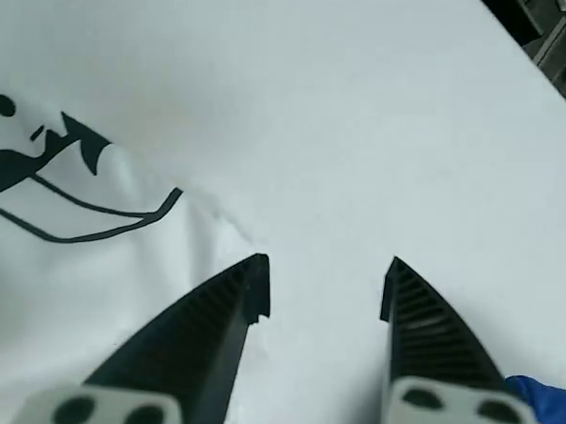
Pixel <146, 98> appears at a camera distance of 21.2 cm.
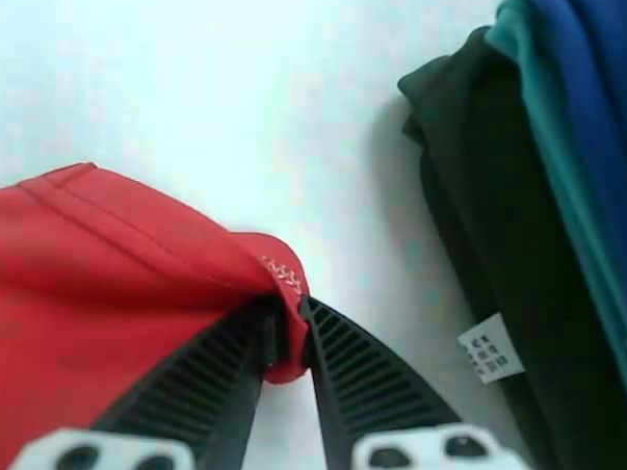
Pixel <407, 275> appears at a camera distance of 13.4 cm.
